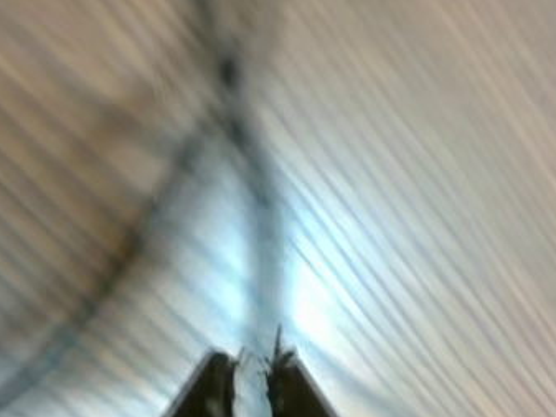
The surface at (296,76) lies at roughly 137 mm from the camera.
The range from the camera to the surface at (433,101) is 150 mm.
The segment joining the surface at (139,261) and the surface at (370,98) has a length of 74 mm.
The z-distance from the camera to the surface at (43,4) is 116 mm.
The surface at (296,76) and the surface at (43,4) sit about 62 mm from each other.
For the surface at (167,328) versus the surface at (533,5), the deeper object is the surface at (533,5).
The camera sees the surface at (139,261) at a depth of 131 mm.
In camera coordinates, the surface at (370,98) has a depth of 144 mm.
